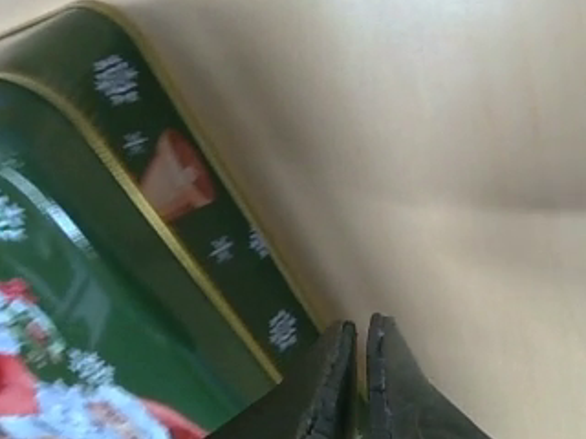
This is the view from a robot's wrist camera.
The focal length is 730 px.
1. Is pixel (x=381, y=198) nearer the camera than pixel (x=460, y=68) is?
no
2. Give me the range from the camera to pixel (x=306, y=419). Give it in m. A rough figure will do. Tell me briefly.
Looking through the camera, pixel (x=306, y=419) is about 0.09 m away.
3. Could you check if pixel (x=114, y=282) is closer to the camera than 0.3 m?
yes
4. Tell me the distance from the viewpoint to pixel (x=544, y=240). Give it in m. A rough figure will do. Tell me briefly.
Seen from the camera, pixel (x=544, y=240) lies at a depth of 0.16 m.
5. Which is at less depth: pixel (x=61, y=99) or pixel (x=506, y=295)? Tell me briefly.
In the depth comparison of pixel (x=61, y=99) and pixel (x=506, y=295), the closer one is pixel (x=61, y=99).
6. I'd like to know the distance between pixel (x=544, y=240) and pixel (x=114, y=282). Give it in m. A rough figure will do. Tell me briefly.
Between pixel (x=544, y=240) and pixel (x=114, y=282), the distance is 0.10 m.
